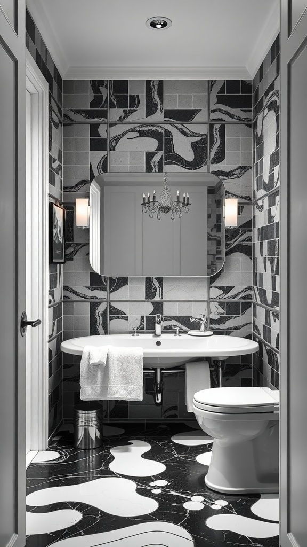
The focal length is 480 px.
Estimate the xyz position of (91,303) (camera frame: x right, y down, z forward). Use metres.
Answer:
(-0.51, 0.25, 3.98)

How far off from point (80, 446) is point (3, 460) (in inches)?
73.3

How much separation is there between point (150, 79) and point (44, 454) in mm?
2973

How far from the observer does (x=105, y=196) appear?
12.9 feet

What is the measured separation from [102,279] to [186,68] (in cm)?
183

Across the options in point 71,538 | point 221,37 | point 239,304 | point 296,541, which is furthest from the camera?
point 239,304

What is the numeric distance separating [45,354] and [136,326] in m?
0.91

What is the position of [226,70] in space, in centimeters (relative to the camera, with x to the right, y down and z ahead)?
(59, -163, 389)

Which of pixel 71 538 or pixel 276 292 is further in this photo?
pixel 276 292

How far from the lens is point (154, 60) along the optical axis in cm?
376

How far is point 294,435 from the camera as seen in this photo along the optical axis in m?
1.66

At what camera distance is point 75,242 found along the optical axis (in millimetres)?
3979

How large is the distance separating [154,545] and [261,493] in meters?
0.83

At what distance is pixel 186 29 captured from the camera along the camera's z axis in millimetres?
3270

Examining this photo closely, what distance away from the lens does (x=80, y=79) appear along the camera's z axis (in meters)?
3.95

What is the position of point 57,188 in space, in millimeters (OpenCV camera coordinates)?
(-748, -660, 3770)

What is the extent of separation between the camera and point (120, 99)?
13.0ft

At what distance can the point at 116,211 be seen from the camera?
3.94m

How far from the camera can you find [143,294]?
4.00m

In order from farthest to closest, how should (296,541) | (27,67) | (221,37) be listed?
(221,37)
(27,67)
(296,541)

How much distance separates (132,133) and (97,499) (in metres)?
2.74

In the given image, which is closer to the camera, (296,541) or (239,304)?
(296,541)

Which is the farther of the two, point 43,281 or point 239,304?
point 239,304
